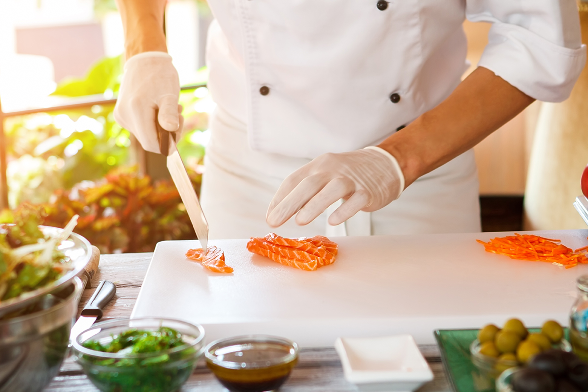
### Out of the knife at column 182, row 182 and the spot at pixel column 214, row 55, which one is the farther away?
the spot at pixel column 214, row 55

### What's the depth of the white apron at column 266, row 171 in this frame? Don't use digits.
one hundred fifty centimetres

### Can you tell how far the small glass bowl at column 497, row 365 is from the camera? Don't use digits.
ninety centimetres

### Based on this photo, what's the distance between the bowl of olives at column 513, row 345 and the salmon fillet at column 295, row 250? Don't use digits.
thirty-nine centimetres

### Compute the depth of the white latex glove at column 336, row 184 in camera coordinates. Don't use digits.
one hundred twenty-four centimetres

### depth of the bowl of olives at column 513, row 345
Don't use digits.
ninety-one centimetres

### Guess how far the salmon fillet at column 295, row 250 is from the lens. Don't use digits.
one hundred twenty-two centimetres

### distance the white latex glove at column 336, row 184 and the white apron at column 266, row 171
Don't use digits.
twenty-nine centimetres

